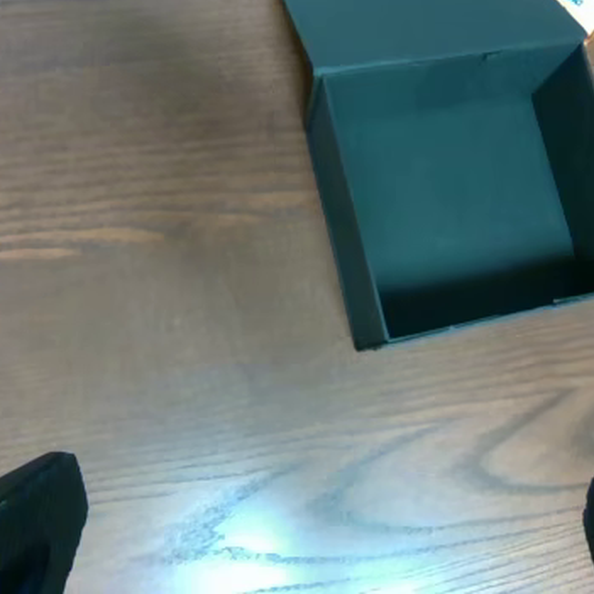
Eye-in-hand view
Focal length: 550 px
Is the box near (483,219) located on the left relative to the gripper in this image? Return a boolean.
false
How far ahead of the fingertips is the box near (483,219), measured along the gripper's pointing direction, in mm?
The box near (483,219) is 353 mm ahead.
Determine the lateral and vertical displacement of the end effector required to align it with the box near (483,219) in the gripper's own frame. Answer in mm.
It's 122 mm right and 72 mm down.
